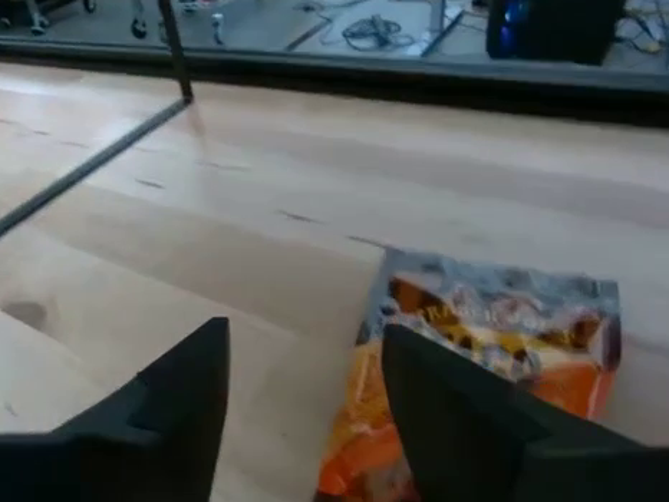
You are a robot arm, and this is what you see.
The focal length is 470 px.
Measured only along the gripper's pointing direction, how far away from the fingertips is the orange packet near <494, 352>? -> approx. 3.1 cm
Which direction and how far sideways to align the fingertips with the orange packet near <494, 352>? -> right by 6.2 cm
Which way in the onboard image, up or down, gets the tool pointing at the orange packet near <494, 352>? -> down
